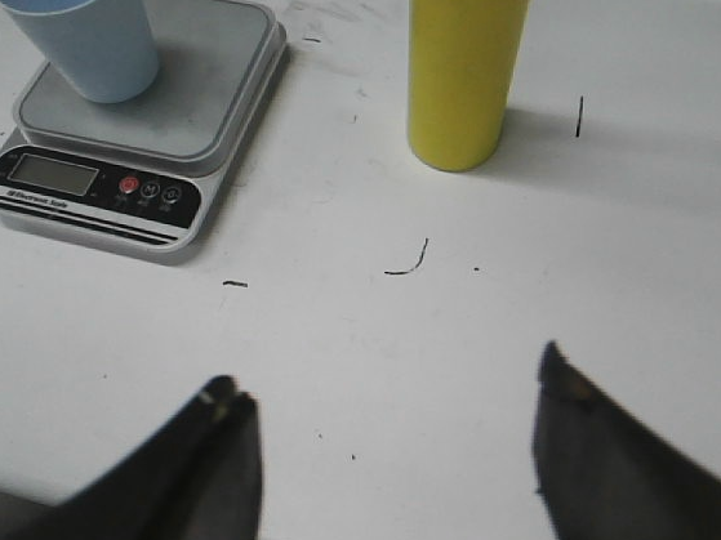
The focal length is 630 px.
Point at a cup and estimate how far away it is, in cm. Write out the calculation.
Location: (81, 26)
Endpoints: (28, 37), (144, 1)
Span in pixels = sqrt((144 - 28)^2 + (37 - 1)^2) = 121 px
Real span ≈ 6.6 cm
Distance from the camera = focal length * real span / span in pixels = 630 * 6.6 / 121 = 34.4 cm
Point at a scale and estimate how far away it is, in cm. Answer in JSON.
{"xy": [141, 129], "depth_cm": 40.4}
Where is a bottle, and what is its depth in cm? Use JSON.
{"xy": [462, 57], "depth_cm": 33.8}
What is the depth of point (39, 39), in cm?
35.8
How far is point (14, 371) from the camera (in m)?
0.365
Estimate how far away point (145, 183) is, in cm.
40.1
